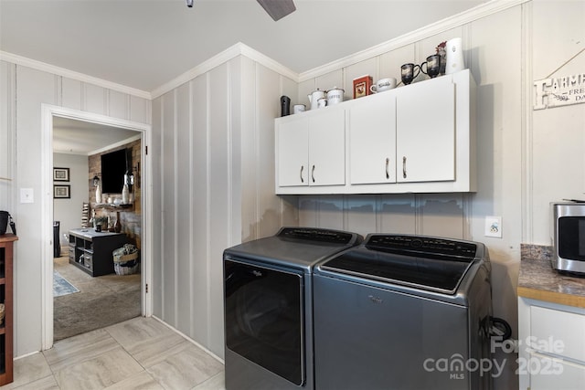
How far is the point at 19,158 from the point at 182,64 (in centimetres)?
152

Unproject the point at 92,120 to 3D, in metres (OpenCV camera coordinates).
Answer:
(-1.91, -0.72, 2.63)

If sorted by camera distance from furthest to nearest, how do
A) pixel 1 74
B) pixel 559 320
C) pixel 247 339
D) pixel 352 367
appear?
pixel 1 74 > pixel 247 339 > pixel 352 367 > pixel 559 320

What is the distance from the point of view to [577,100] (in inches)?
54.2

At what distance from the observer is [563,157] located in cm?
141

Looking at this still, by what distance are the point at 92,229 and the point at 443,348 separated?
6510 millimetres

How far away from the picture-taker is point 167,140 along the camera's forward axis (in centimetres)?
278

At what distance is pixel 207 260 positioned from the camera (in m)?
2.32

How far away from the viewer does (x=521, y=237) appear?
1.51 metres

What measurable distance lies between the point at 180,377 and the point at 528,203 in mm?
2525

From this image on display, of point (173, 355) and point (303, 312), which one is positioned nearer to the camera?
point (303, 312)

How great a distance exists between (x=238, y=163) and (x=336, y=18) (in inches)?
45.8

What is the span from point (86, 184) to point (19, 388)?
6538mm

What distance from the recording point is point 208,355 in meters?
2.29

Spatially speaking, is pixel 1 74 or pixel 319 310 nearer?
pixel 319 310

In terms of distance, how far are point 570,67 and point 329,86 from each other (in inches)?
57.9

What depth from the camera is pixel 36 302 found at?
2.28 metres

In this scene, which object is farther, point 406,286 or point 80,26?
point 80,26

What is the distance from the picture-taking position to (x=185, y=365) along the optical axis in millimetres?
2152

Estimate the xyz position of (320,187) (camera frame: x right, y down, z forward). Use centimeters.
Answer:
(20, -5, 201)

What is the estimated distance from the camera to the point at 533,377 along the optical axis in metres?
1.05

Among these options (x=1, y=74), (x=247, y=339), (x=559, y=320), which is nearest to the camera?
(x=559, y=320)

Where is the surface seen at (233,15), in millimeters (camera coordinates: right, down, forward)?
(-368, -1117, 1713)
